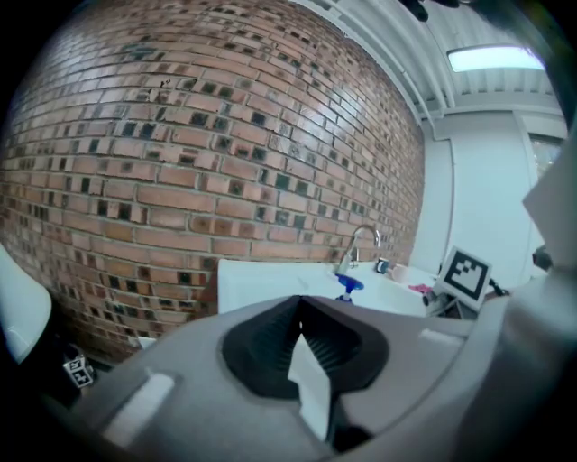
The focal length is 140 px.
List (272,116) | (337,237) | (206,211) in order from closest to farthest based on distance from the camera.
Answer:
(206,211)
(272,116)
(337,237)

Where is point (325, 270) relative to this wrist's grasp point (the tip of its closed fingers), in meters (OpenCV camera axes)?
(0.125, 0.131, 0.470)

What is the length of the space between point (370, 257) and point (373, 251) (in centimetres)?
4.6

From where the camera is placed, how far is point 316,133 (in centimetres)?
47.0

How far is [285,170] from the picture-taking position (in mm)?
443

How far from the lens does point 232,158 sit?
357 mm

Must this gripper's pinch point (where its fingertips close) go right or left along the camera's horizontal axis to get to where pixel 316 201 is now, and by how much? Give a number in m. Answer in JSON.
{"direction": "right", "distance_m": 0.079}

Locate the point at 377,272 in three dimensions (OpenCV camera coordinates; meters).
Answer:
(0.519, 0.274, 0.760)

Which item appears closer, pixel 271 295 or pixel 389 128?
pixel 271 295

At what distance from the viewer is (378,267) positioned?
2.461 ft

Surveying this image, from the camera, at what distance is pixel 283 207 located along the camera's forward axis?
466 millimetres

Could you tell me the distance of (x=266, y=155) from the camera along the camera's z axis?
15.86 inches

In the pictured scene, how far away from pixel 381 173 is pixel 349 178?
12.73 inches

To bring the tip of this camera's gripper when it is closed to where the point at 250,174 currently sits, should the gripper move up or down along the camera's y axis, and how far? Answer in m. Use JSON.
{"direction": "up", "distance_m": 0.221}

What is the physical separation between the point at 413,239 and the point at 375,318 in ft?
5.77

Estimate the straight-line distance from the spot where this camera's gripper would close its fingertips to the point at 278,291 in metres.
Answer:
0.33

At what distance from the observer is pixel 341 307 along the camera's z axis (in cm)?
8.3

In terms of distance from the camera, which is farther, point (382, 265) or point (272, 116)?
point (382, 265)

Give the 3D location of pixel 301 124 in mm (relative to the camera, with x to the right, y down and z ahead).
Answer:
(24, -387, 433)

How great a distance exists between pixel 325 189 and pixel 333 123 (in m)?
0.31

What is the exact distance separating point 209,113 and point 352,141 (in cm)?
59.9

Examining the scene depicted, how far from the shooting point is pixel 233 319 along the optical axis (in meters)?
0.07

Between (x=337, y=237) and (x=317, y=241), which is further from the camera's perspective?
(x=337, y=237)

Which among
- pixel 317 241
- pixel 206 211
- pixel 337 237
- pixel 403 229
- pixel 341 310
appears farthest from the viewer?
pixel 403 229

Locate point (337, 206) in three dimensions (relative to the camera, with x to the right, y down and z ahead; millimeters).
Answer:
(190, -101, 585)

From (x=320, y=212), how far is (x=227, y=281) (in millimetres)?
417

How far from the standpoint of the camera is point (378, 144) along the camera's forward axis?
2.177 feet
